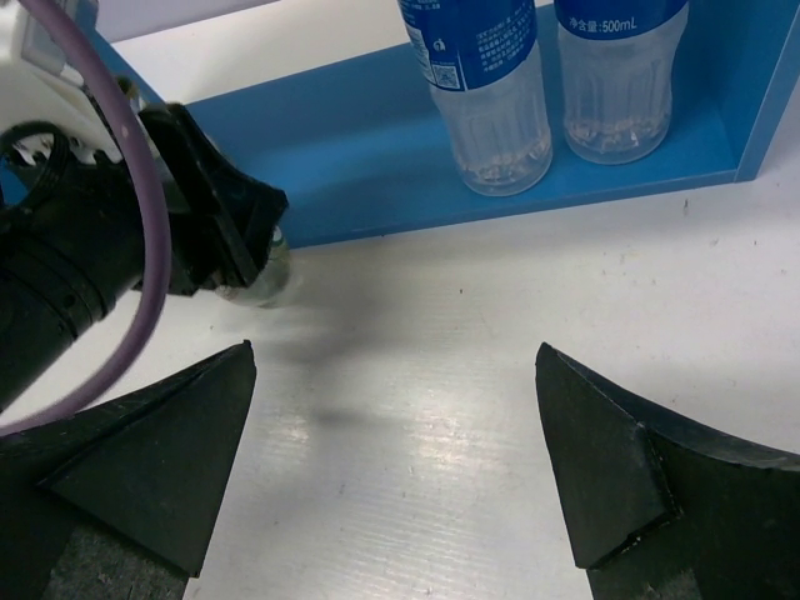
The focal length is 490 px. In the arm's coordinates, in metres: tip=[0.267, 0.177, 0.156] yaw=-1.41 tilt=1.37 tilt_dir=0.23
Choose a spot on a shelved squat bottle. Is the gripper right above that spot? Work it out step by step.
Shelved squat bottle: pixel (476, 49)
Spot straight below the gripper: (496, 449)
Gap right in the picture ≈ 0.030 m (measured in the arm's xy plane; from this camera angle, the point appears left of the landing spot)
Gap up in the picture ≈ 0.161 m
Picture right, in the arm's axes = (cos(yaw), sin(yaw)) = (cos(-1.41), sin(-1.41)) = (0.160, -0.987)
Picture up, in the arm's axes = (-sin(yaw), cos(yaw)) = (0.987, 0.160)
Move = gap right × picture right + gap up × picture up = 0.030 × (0.160, -0.987) + 0.161 × (0.987, 0.160) = (0.164, -0.004) m
Goal = tip + move = (0.267, 0.177) + (0.164, -0.004) = (0.431, 0.173) m
Distance to move = √(0.164² + (-0.004)²) = 0.164 m
Lined up (within 0.02 m)? 0.164 ≥ 0.02, so no
